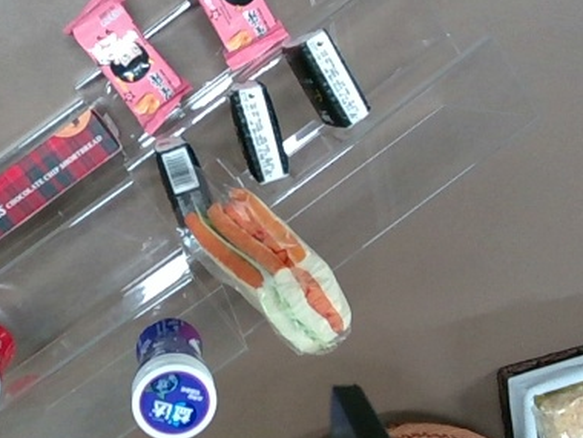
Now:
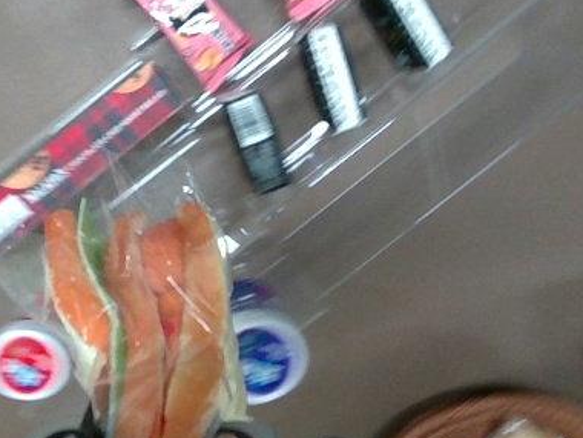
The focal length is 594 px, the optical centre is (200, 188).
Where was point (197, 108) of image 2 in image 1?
[138, 146]
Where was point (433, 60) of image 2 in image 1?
[354, 118]
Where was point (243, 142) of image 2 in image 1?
[174, 189]
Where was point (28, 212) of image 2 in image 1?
out of view
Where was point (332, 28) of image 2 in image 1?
[259, 88]
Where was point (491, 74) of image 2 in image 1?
[414, 125]
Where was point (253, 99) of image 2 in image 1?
[184, 151]
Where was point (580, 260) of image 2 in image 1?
[490, 298]
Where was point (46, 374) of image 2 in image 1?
out of view
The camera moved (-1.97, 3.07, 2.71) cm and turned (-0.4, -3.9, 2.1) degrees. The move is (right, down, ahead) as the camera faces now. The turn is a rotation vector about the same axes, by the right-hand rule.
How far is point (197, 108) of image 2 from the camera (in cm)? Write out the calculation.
In image 1: (138, 146)
Lens distortion: small
Corrected for the turn = (138, 146) rotated by (0.4, 3.9, -2.1) degrees = (177, 144)
Parallax in y = 144 - 108 = 36 px
Pixels from centre = 144 - 188 = -44 px
Depth = (focal length · move down - pixels from centre · move ahead) / parallax = (594 · 3.07 - (-44) · 2.71) / 36 = (1823.58 - (-119.24)) / 36 = 1942.82 / 36 = 54.0 cm
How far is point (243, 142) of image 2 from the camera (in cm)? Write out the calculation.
In image 1: (174, 189)
Lens distortion: small
Corrected for the turn = (174, 189) rotated by (0.4, 3.9, -2.1) degrees = (214, 185)
Parallax in y = 185 - 142 = 43 px
Pixels from centre = 185 - 188 = -3 px
Depth = (focal length · move down - pixels from centre · move ahead) / parallax = (594 · 3.07 - (-3) · 2.71) / 43 = (1823.58 - (-8.13)) / 43 = 1831.71 / 43 = 42.6 cm
